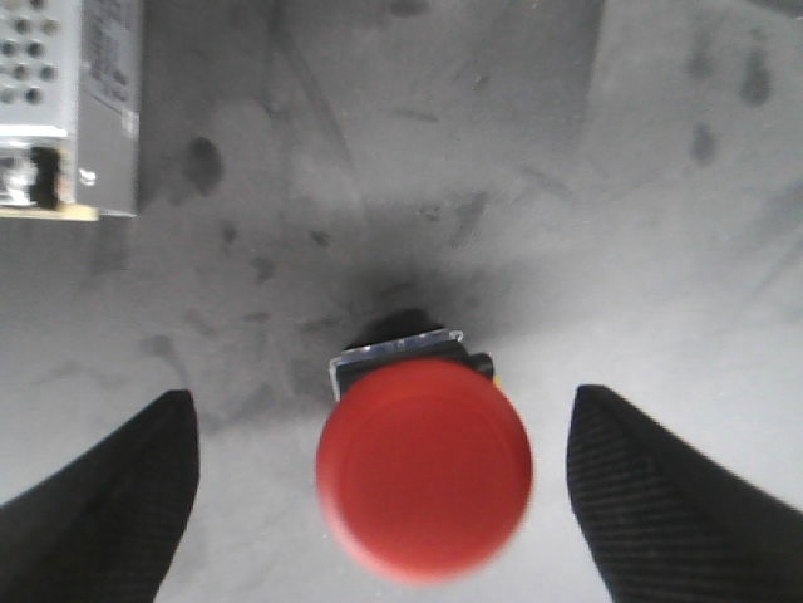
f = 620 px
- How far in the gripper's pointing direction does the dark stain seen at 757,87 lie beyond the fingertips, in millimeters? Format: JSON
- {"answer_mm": 92}
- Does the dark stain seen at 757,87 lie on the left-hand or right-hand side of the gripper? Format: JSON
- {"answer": "right"}
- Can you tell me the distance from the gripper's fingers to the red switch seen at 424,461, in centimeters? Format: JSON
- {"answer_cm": 1.3}
